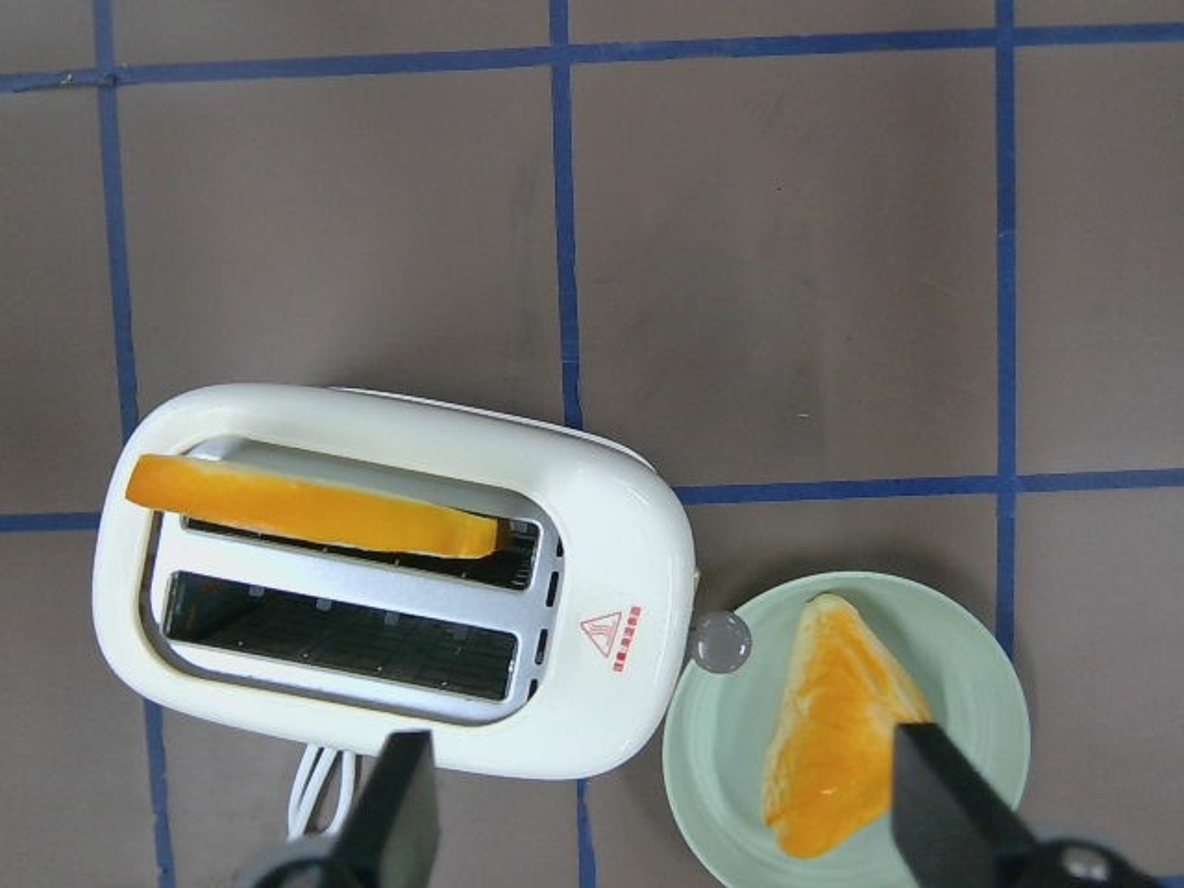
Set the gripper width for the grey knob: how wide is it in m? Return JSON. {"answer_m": 0.025}
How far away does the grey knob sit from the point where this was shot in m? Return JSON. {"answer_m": 0.336}
